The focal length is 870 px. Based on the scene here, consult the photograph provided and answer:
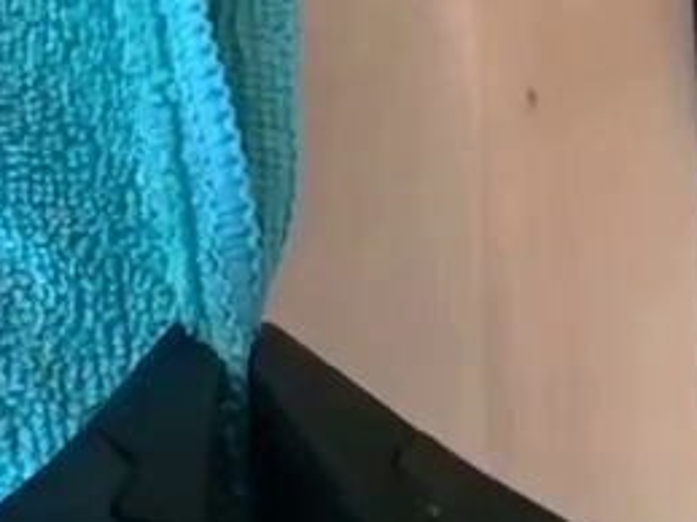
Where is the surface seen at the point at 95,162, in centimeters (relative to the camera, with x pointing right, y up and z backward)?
(-3.6, 1.4, -11.9)

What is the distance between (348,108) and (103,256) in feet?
0.169

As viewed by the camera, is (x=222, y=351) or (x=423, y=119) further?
(x=423, y=119)

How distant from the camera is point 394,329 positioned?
15.2 cm

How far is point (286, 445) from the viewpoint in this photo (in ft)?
0.263

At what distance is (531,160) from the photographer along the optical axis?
0.544ft

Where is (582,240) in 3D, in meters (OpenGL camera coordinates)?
(0.041, 0.004, -0.171)

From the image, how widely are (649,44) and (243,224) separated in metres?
0.109

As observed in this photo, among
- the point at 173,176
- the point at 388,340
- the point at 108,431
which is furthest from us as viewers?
the point at 388,340

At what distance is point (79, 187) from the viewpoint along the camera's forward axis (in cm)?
11.8

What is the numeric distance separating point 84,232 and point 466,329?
71 mm

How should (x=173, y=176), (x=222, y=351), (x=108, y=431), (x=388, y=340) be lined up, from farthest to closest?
(x=388, y=340)
(x=173, y=176)
(x=222, y=351)
(x=108, y=431)

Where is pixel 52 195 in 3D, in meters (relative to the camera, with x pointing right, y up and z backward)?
(-0.041, 0.009, -0.117)

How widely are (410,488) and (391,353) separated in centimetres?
8.3

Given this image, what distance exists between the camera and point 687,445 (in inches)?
7.12

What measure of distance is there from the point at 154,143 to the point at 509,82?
0.240 ft

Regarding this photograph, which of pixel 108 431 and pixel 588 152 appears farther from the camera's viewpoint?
pixel 588 152

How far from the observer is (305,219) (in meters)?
0.144

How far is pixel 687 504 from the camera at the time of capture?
18.0cm

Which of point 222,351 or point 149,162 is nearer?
point 222,351

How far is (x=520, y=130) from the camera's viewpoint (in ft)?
0.542

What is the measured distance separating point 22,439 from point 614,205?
0.116 metres

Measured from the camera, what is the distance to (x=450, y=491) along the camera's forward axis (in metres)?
0.069
